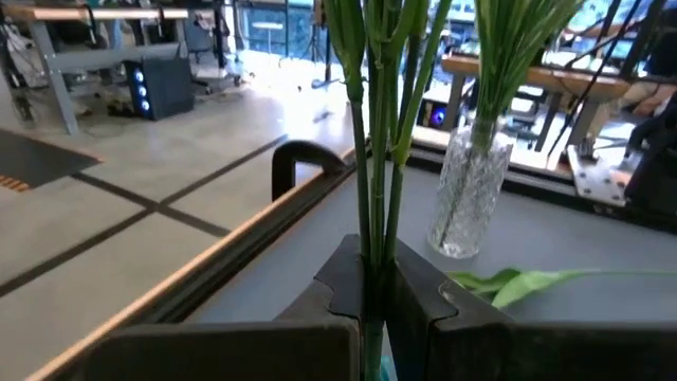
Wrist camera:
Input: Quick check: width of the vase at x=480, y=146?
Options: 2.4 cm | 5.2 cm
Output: 5.2 cm
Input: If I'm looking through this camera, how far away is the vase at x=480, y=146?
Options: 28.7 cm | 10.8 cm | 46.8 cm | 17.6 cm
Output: 28.7 cm
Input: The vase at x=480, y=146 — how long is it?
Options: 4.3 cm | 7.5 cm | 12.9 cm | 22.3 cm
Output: 12.9 cm
